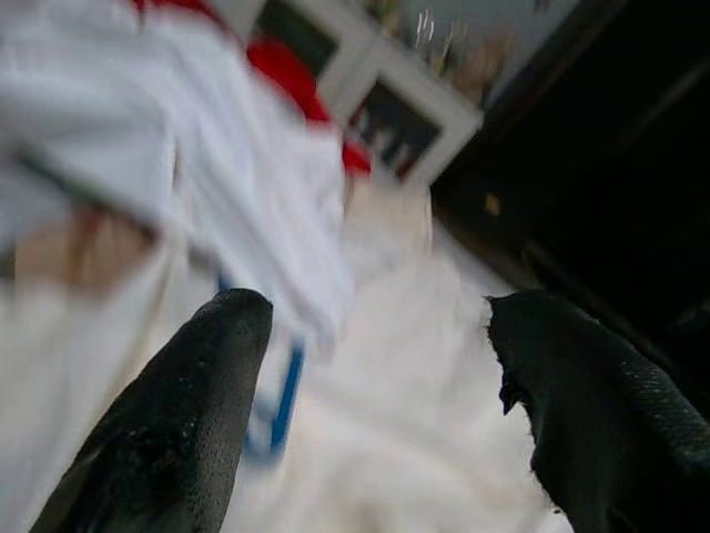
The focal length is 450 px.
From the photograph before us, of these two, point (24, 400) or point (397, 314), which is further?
point (397, 314)

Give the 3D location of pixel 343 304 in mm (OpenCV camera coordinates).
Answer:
(-7, 29, 306)

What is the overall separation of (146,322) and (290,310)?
3.38 inches

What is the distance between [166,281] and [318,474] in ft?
0.386

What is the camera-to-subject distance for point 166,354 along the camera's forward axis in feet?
0.237

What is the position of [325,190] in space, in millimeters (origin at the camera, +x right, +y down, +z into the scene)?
(-25, -63, 388)

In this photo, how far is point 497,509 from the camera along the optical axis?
0.854 feet

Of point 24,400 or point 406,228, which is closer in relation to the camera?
point 24,400

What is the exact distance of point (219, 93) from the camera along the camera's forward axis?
280 mm

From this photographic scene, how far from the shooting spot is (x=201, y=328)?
0.263 ft

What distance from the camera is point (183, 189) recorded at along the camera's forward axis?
25.6 centimetres

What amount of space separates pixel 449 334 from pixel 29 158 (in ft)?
1.130

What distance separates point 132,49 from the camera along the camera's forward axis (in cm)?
26.9

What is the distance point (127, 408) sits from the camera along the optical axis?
61 millimetres

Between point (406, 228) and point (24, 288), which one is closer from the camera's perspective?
point (24, 288)

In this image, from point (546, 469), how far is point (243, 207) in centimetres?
22.1

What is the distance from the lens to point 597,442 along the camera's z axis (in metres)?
0.068
